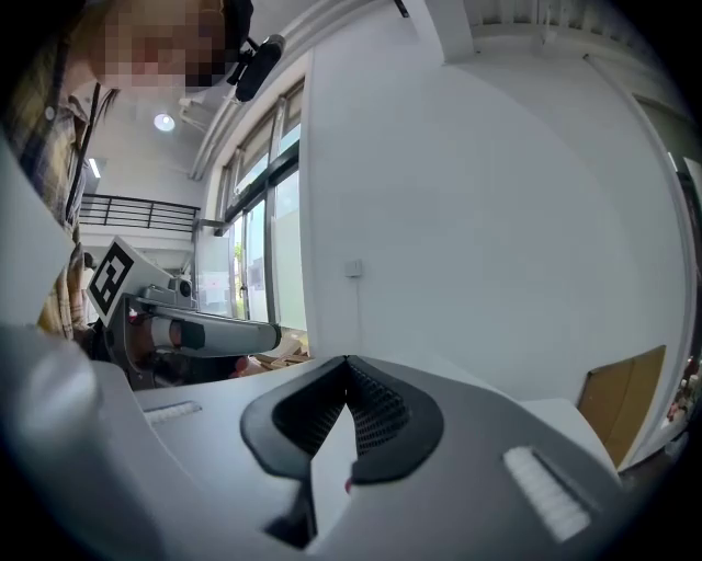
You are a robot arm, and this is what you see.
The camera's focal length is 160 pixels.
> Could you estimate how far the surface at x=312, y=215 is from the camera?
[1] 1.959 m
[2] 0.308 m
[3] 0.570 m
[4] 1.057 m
4
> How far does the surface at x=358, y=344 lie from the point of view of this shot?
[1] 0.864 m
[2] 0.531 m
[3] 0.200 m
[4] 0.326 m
1
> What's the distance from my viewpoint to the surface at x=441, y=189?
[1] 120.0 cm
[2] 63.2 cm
2
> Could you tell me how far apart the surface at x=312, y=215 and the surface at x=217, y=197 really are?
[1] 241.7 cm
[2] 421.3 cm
2
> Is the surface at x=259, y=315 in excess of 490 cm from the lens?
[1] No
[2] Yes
1
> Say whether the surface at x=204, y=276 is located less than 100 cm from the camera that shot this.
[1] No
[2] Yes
1
